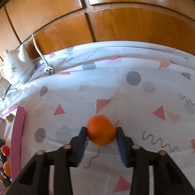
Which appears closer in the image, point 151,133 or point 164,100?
point 151,133

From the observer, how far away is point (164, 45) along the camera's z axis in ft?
0.668

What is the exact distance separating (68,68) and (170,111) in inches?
10.49

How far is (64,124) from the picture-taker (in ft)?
0.484

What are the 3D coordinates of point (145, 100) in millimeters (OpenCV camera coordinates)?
(83, 3, 144)

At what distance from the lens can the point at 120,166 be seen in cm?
9.4

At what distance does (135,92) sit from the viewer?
0.156 meters

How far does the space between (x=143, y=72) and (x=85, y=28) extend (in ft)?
0.748

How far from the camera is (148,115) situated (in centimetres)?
12.8

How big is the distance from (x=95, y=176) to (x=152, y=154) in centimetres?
8.1

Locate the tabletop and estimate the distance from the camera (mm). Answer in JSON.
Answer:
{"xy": [133, 96], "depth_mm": 154}

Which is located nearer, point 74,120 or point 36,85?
point 74,120

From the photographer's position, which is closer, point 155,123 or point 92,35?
point 155,123

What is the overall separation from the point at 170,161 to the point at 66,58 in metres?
0.360

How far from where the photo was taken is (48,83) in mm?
212

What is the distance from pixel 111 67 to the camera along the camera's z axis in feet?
0.595

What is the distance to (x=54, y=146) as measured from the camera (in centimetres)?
12.5

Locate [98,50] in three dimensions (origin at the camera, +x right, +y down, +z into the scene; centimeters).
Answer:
(0.3, -14.0, 24.8)
